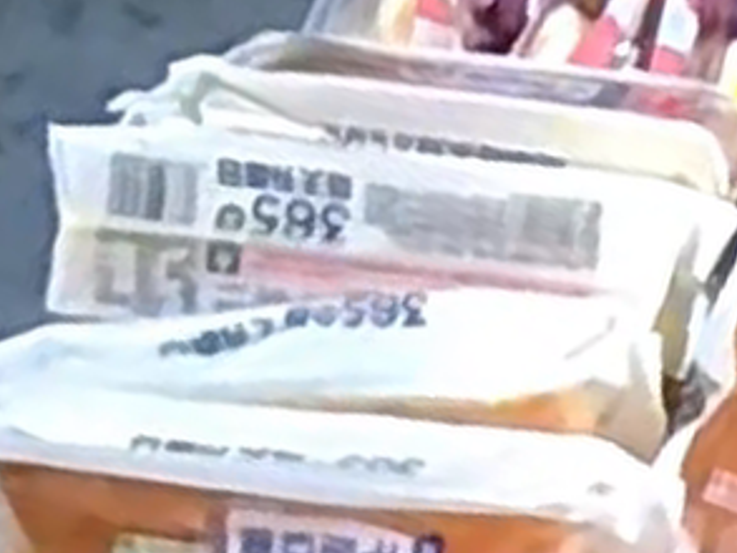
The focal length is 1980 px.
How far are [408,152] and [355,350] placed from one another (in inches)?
4.32

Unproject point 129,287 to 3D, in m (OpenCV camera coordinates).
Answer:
(-0.084, 0.004, 0.716)

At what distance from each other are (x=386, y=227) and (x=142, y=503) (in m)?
0.131

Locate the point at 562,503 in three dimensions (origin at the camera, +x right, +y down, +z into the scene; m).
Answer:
(0.058, 0.068, 0.594)

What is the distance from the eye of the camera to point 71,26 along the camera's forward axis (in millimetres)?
1991

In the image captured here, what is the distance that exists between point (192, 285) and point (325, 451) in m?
0.107

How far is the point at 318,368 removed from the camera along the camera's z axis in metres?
0.648

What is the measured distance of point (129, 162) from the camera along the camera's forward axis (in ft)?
2.329

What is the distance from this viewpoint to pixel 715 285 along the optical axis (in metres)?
0.655

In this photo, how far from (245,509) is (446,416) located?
2.76 inches

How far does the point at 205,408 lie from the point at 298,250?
0.072m

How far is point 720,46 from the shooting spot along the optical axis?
2.763 ft

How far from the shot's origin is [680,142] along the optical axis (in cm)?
69.1

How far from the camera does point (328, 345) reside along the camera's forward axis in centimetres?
65.0

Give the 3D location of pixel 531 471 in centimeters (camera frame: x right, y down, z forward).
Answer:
(5.0, 5.9, 60.3)

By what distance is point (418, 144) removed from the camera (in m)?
0.729

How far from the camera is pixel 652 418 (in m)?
0.630

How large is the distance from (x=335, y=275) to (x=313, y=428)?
7.1 centimetres
